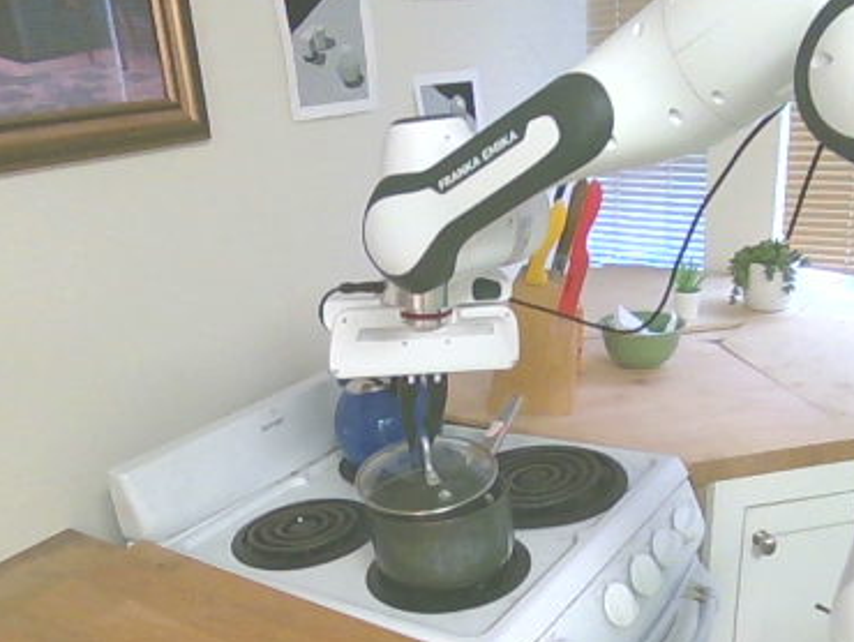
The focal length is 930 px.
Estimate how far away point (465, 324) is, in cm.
95.0
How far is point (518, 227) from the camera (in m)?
0.807
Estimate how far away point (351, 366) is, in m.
0.947
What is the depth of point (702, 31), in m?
0.592
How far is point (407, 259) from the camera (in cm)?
75.9
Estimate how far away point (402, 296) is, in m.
0.905
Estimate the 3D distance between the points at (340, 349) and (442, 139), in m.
0.229
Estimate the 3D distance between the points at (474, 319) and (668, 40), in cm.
37.7
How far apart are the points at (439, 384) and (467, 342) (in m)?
0.055
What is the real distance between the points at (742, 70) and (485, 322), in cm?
40.4
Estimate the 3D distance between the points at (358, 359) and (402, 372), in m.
0.049
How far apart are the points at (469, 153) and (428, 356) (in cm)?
28.8
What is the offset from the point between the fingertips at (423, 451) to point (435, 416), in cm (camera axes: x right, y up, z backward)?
1.3, 3.7, 2.9
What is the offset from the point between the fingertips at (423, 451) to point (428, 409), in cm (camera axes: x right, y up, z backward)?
0.5, 4.4, 3.4
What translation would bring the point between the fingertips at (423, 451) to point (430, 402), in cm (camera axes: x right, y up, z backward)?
0.8, 5.2, 3.7
